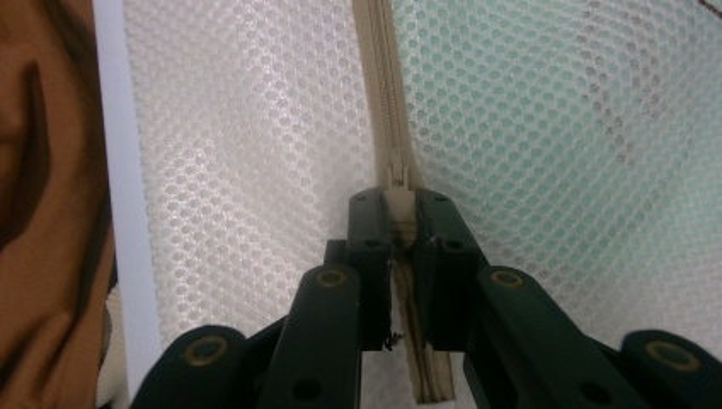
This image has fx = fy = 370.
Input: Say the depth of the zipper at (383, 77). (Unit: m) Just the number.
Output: 0.124
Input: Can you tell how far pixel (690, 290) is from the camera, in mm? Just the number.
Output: 125
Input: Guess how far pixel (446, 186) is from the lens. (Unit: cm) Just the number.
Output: 12.0
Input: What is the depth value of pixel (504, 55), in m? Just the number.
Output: 0.127
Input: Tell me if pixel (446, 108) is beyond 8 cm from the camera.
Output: Yes.
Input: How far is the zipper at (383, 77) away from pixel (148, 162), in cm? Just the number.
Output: 8.4
